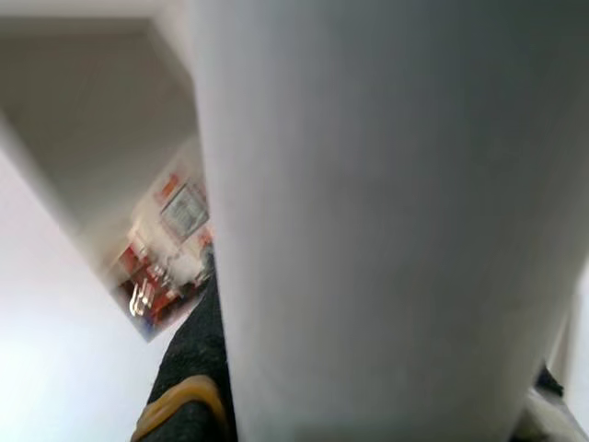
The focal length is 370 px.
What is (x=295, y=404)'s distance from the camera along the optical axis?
53mm

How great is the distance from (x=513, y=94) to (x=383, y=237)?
0.066ft

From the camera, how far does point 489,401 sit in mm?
49

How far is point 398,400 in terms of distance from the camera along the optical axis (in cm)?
4.8

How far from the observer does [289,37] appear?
0.039 meters

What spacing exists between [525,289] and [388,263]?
0.077m

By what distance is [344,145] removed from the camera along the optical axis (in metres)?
0.040

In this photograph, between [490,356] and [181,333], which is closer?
[490,356]

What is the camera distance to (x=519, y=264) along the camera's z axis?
0.168ft

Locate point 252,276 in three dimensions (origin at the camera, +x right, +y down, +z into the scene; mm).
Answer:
(-6, 8, 50)

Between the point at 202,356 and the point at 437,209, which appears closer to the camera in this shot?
the point at 437,209

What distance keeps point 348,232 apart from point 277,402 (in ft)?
0.100

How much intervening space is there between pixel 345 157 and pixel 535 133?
22mm

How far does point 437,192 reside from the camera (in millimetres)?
40

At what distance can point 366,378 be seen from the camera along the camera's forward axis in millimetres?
47

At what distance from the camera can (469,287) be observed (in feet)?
0.145

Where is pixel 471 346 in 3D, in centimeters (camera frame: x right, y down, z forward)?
(2.2, 1.6, 4.7)

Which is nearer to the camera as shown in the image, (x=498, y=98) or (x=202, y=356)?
(x=498, y=98)

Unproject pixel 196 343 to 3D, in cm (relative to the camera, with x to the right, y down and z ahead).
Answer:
(-1.6, 2.1, 6.2)
